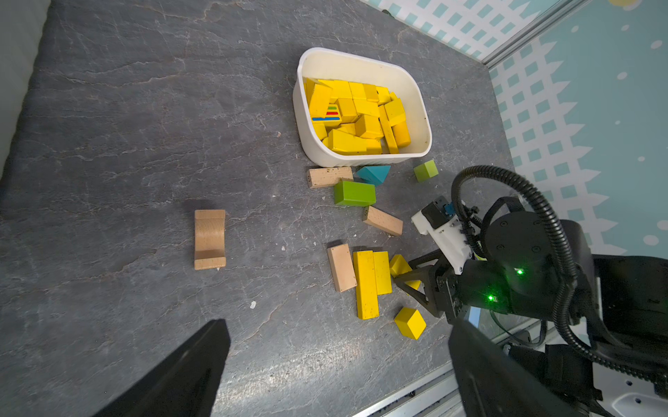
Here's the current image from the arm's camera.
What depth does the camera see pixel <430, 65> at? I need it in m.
0.595
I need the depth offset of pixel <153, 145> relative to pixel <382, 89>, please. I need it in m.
-0.168
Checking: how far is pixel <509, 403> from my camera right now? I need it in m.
0.065
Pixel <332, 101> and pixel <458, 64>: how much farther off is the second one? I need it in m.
0.290
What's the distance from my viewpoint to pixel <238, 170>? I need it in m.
0.307
